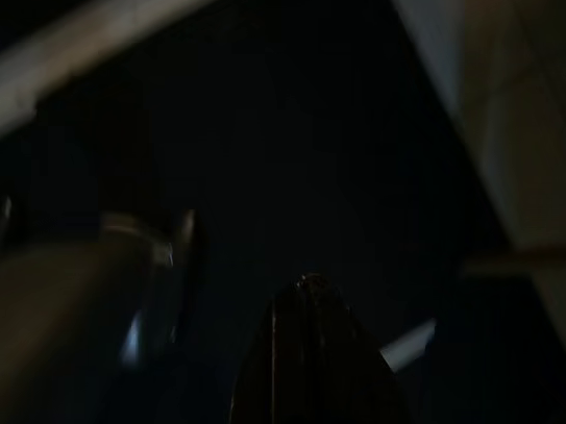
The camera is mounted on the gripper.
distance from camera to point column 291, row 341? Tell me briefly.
79 mm from the camera.
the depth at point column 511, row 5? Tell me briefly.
Close to 693 mm.
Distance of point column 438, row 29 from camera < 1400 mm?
yes
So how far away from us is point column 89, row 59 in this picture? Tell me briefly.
About 578 mm.
